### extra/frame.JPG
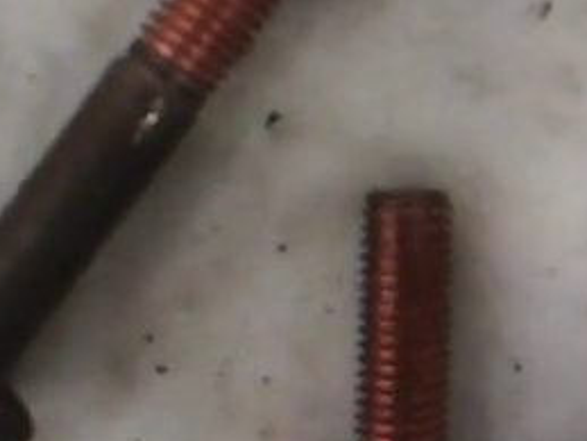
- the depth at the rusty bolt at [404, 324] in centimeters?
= 10.8
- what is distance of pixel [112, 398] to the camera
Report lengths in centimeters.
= 12.1
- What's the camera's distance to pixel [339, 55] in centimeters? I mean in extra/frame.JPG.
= 11.4
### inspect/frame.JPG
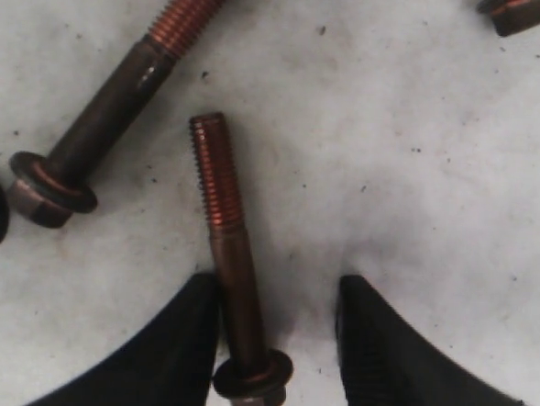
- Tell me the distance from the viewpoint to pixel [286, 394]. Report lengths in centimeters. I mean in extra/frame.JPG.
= 11.9
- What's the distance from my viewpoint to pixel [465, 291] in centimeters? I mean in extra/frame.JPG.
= 11.6
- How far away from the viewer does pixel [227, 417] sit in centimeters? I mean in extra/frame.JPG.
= 12.0
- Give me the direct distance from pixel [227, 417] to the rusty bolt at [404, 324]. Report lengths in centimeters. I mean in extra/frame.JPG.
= 2.4
